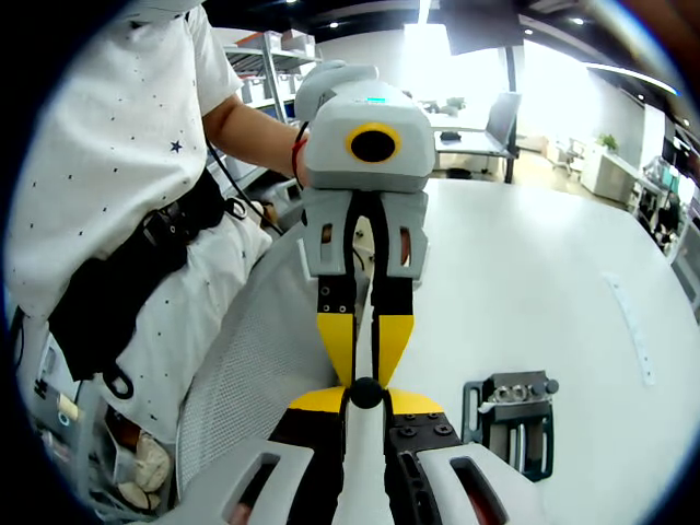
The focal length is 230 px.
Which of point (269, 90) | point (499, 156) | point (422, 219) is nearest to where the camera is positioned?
point (422, 219)

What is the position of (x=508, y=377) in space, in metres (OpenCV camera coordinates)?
(0.179, 0.121, 0.220)

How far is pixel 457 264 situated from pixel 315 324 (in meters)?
0.29

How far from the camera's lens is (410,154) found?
0.11 m

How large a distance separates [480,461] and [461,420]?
0.25m

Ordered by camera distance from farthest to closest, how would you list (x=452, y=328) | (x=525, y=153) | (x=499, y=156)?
(x=525, y=153) > (x=499, y=156) > (x=452, y=328)

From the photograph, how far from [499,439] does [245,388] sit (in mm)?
296

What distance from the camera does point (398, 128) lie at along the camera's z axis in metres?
0.10

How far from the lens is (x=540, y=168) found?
2.51 m

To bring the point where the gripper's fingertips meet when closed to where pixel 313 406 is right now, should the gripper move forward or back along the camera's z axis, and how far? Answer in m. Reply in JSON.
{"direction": "back", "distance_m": 0.042}

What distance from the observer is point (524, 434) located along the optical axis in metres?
0.17

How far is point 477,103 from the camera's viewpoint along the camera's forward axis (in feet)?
8.96

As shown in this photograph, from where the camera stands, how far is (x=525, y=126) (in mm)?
2694

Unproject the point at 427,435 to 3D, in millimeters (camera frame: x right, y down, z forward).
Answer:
(23, 54, 64)

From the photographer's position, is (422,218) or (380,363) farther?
(422,218)

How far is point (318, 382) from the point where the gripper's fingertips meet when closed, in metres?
0.20

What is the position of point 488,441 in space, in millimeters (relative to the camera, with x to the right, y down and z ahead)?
(149, 189, 189)

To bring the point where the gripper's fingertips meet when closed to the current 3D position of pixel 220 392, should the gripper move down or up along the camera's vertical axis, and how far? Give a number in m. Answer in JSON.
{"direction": "down", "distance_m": 0.056}

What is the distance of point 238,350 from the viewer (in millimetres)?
227

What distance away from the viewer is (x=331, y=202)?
14.5 cm

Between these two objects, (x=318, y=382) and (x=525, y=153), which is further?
(x=525, y=153)

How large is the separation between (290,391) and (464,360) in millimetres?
239

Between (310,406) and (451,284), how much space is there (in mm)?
362

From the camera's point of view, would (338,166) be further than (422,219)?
No

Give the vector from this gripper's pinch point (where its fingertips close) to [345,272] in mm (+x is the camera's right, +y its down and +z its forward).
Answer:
(-12, -64, 10)

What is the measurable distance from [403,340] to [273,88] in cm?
211.0

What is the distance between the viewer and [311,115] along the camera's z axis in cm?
11.3
